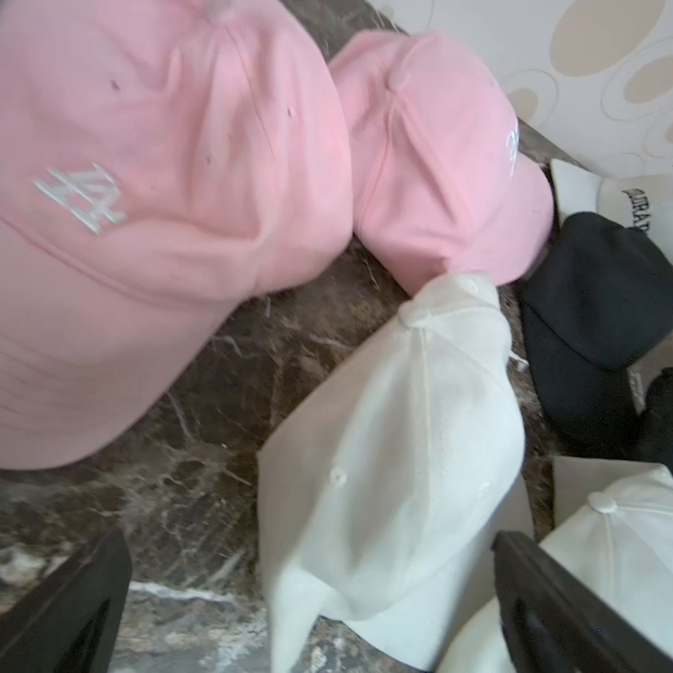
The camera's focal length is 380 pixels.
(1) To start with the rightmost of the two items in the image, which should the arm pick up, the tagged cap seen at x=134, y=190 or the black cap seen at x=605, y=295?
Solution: the black cap
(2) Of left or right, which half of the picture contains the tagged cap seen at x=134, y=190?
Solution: left
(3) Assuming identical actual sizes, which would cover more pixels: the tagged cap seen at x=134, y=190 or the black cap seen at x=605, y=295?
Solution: the tagged cap
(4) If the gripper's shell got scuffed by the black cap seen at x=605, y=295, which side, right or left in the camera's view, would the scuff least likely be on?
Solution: left
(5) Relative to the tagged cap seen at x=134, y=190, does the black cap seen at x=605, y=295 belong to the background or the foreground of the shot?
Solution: the background
